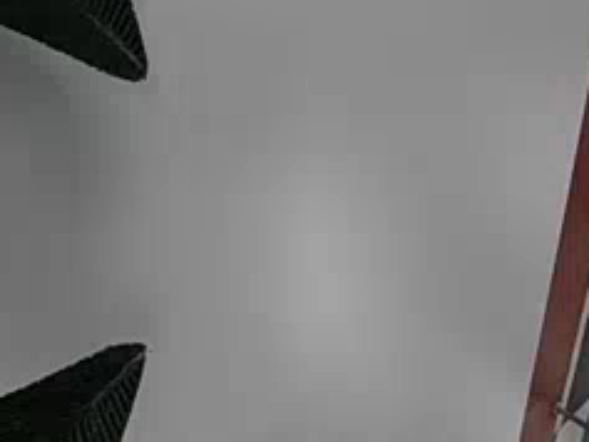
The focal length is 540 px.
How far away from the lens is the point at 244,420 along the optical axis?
0.310 meters

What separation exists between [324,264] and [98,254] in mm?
126

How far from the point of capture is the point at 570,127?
43.9 cm

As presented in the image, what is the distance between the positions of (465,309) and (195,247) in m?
0.262

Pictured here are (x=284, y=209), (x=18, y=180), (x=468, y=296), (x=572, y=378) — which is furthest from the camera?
(x=572, y=378)

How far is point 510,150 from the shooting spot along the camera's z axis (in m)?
0.389

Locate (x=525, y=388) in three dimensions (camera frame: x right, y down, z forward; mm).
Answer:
(256, 186, 572)

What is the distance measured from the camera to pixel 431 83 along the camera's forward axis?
1.017 feet

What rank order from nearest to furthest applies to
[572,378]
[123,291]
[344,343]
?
[123,291] → [344,343] → [572,378]

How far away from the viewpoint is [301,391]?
0.332 m

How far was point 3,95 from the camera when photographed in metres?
0.185

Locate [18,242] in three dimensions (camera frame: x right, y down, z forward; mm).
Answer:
(-97, 7, 204)

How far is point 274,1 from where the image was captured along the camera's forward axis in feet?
0.758

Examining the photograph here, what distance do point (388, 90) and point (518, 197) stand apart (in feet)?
0.626

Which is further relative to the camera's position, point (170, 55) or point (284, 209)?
point (284, 209)

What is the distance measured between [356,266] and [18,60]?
205 millimetres

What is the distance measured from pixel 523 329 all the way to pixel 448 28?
0.337 meters

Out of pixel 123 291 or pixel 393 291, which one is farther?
pixel 393 291

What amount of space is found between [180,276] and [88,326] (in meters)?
0.042

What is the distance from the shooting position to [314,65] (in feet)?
0.836

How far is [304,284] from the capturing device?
30.1 cm

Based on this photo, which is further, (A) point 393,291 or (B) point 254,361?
(A) point 393,291

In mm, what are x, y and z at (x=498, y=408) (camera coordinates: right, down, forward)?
(213, 197, 544)
